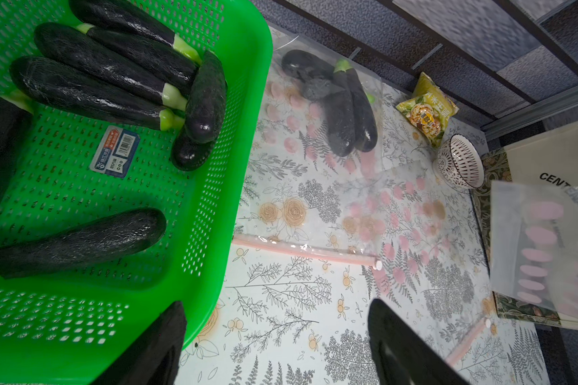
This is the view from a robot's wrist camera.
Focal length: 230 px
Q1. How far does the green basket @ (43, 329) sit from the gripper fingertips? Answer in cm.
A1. Estimated at 18.4 centimetres.

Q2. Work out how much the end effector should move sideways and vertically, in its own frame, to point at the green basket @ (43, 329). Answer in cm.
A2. Shift 16.4 centimetres to the left and 7.4 centimetres down.

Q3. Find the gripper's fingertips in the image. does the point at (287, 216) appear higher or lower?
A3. The point at (287, 216) is higher in the image.

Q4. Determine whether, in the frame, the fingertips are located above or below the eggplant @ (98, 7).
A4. The fingertips appear below the eggplant @ (98, 7) in the frame.

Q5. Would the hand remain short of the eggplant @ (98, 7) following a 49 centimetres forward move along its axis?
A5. No

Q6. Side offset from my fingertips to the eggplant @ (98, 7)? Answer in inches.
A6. 7.8 inches to the left.

